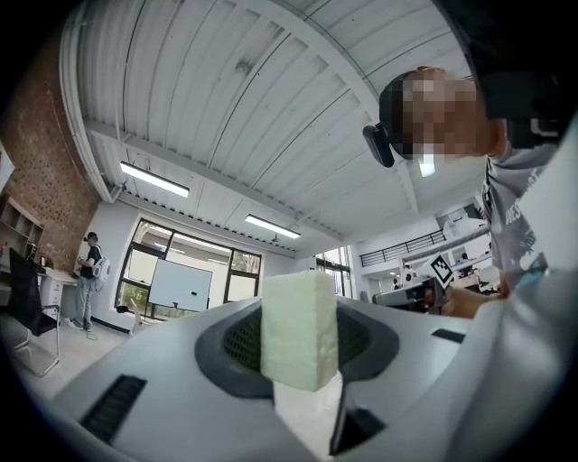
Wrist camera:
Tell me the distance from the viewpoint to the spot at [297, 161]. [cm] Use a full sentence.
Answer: The spot at [297, 161] appears at a camera distance of 170.1cm.
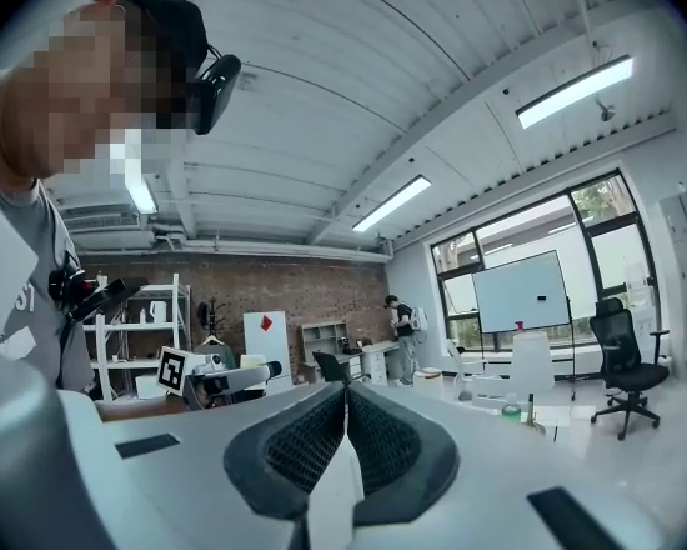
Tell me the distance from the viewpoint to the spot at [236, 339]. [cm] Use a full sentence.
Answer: The spot at [236, 339] appears at a camera distance of 247.3cm.
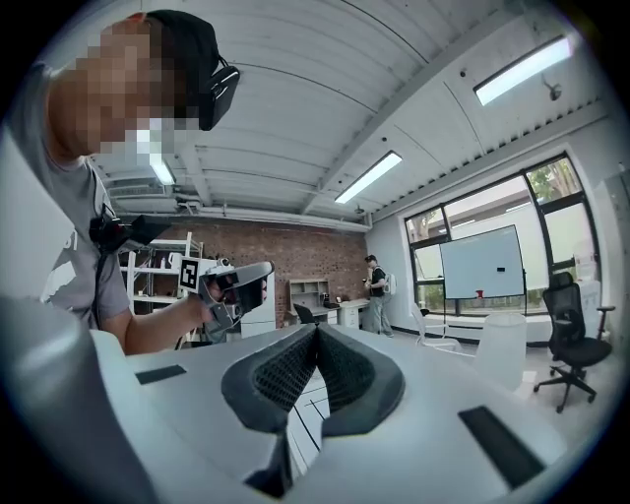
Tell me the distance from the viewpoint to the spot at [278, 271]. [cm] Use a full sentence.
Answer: The spot at [278, 271] appears at a camera distance of 293.7cm.
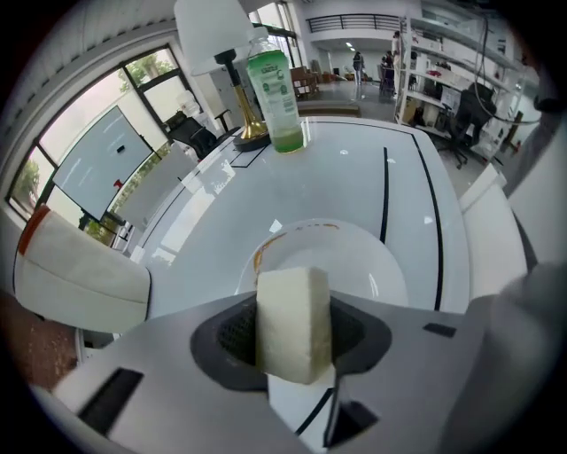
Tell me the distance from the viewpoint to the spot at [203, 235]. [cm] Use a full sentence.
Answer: The spot at [203, 235] appears at a camera distance of 19.3cm.
